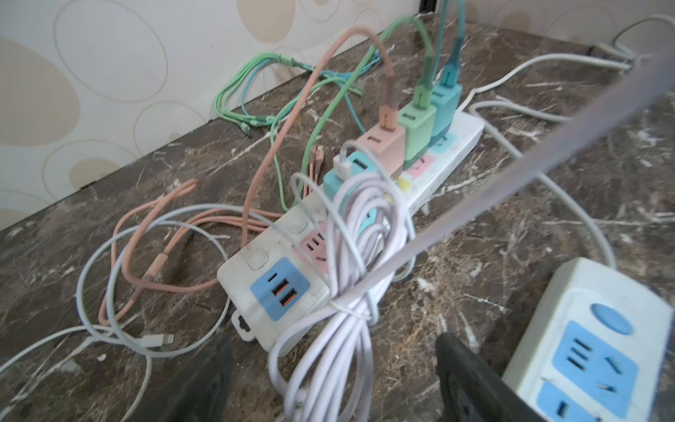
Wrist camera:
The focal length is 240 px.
Input: If you measured straight from the long white power strip at [263, 292] to point [572, 90] with a ruler, what would you get, in inches? Round it.
Output: approx. 19 in
Input: Please report the distance between the lens and point [606, 32]. Give it in inches. Round it.
Output: approx. 17 in
Input: Where along the depth axis is the long white power strip at [263, 292], counting from the camera, in inches? Round it.
Output: approx. 7 in
Input: Tell me how far into the scene point [381, 148] sits, measured from the camera. Give it in inches. Round it.
Output: approx. 7 in
Input: For this image, determine the depth of point [315, 294]. Give it in inches. Round it.
Output: approx. 7 in
Input: How far is point [315, 294] to point [519, 231], in inches? Round it.
Output: approx. 8 in
Input: Assess if point [572, 90] is at a larger distance from the camera than point [519, 231]. (Y/N)
Output: Y
Input: I need to know if point [526, 279] is closer than 11 in to the camera. (Y/N)
Output: Y
